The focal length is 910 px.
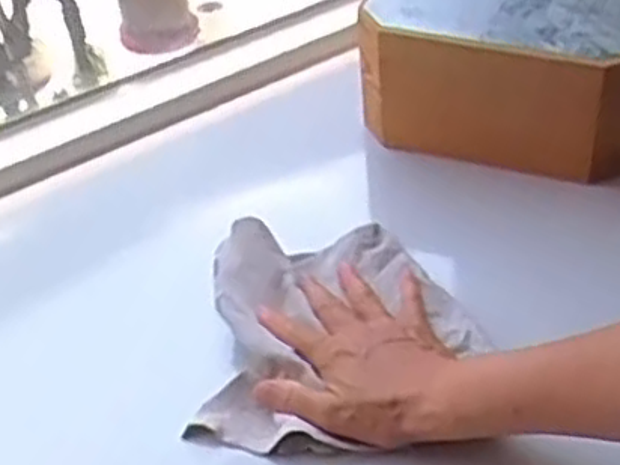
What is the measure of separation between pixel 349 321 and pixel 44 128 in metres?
0.406

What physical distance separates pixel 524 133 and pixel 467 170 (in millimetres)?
67

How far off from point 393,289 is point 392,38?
204mm

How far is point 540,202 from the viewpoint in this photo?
0.804 meters

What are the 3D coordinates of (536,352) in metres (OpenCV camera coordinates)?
(0.119, 0.063, 0.468)

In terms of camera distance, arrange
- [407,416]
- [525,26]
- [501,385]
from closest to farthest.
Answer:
[501,385] → [407,416] → [525,26]

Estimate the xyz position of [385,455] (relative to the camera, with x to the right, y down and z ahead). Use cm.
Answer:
(4.5, 13.3, 53.6)

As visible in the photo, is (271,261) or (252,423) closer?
(252,423)

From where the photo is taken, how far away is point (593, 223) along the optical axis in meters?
0.826

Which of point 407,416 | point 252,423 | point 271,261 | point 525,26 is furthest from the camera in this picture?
point 525,26

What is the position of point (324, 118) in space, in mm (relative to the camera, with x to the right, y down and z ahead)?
(15, -114, 937)

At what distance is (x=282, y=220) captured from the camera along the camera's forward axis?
1040mm

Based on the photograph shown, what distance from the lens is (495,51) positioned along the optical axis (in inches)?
27.97

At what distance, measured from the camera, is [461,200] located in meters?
0.831

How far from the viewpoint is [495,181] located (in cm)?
79.6

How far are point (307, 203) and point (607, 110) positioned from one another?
39.0 cm

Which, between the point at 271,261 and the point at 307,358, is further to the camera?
the point at 271,261

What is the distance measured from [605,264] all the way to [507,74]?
0.265 metres

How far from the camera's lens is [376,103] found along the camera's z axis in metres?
0.776

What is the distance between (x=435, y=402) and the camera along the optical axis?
1.665 feet

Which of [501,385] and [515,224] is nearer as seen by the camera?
[501,385]

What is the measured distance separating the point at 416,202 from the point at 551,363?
1.328 ft

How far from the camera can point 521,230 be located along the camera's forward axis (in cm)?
84.8
